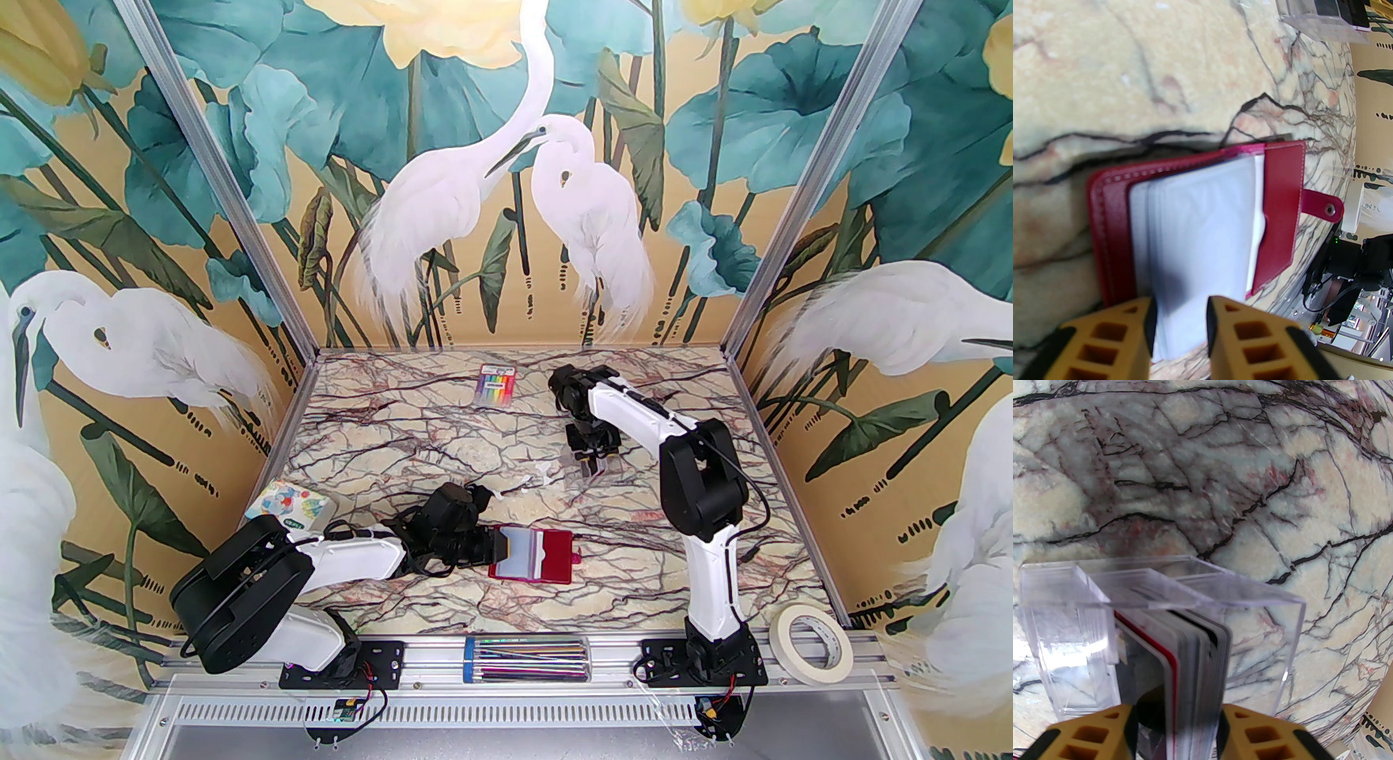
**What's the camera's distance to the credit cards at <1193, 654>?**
Roughly 7.1 centimetres.

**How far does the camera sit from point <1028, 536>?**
Depth: 10.1 centimetres.

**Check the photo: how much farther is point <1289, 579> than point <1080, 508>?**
Depth difference is 5.4 centimetres.

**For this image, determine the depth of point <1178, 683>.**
7.1 centimetres.

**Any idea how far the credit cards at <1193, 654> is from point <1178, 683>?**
About 1.1 centimetres.

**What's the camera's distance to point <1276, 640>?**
It's roughly 17.2 centimetres from the lens.

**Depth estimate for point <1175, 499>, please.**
That's 12.2 centimetres.

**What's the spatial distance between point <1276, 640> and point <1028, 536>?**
About 17.2 centimetres, straight-line.

